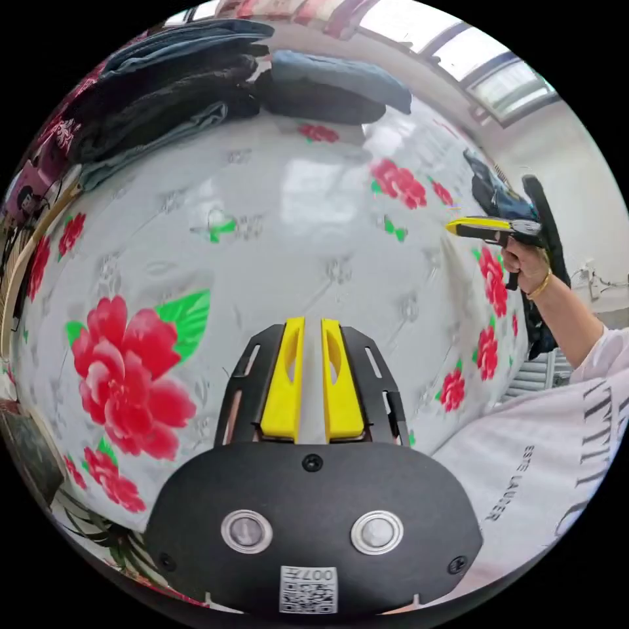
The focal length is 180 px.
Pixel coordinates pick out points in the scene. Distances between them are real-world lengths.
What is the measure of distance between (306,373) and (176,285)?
21.0cm

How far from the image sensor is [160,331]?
0.616 ft

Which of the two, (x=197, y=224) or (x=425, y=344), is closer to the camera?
(x=197, y=224)

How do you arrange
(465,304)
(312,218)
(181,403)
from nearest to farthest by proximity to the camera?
(181,403) < (312,218) < (465,304)

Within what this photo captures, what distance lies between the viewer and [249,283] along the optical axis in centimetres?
23.0

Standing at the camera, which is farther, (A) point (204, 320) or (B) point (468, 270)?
(B) point (468, 270)

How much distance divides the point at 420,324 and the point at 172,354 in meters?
0.393

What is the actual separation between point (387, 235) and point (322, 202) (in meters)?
0.132

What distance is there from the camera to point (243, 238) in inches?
9.18

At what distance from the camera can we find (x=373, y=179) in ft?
1.047

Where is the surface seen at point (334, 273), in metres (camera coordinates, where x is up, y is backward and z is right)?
(0.067, -0.265, 0.026)

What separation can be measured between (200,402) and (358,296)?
268 mm

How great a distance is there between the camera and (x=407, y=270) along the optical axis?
1.010 feet

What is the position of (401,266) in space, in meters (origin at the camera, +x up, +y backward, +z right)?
(0.094, -0.305, 0.155)

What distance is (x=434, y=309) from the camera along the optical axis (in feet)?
1.044

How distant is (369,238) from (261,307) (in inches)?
8.40

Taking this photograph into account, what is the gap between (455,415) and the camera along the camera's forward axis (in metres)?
0.318

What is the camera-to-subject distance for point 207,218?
8.65 inches

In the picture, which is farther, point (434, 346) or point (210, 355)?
point (434, 346)

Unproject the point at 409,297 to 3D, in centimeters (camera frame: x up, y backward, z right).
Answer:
(3.9, -30.2, 16.6)

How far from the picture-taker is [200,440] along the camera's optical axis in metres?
0.189

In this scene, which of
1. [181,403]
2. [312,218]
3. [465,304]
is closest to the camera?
[181,403]

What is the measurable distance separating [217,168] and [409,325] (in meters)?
0.442
